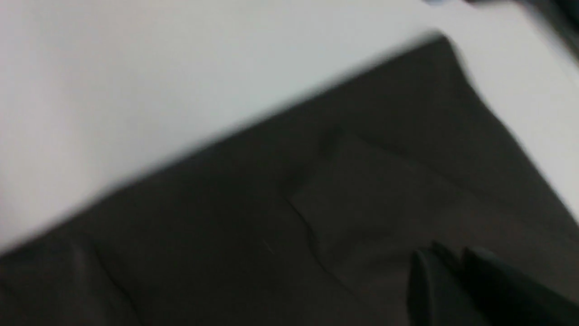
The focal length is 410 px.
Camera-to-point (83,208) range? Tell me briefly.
In this image, the depth of point (83,208) is roughly 33.2 cm.
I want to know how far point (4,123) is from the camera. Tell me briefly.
The camera sees point (4,123) at a depth of 35.2 cm.
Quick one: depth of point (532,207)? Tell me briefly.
In this image, the depth of point (532,207) is roughly 32.0 cm.
